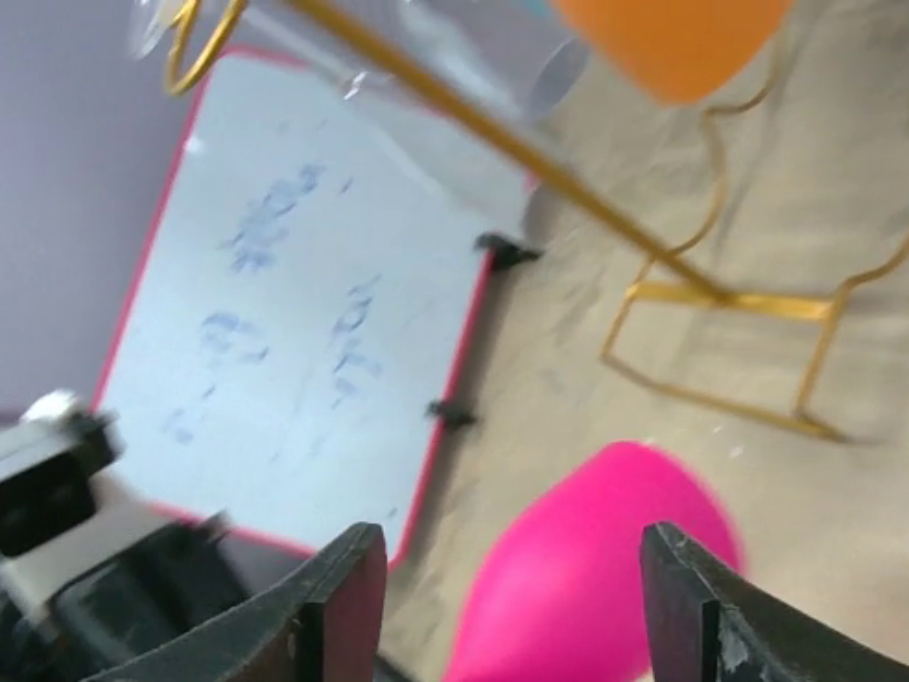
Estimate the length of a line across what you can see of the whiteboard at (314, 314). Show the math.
True size ≈ 29.0 cm
Edge pixels: (145, 259), (457, 361)
Size in pixels = sqrt((457 - 145)^2 + (361 - 259)^2) = 328 px
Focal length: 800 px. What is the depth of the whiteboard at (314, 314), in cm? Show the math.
Depth = focal length * true size / size in pixels = 800 * 29.0 / 328 = 70.7 cm
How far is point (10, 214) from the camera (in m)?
0.687
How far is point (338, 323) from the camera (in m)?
0.689
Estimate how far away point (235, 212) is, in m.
0.700
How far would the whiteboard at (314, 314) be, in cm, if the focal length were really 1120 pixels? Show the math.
Depth = focal length * true size / size in pixels = 1120 * 29.0 / 328 = 99.0 cm
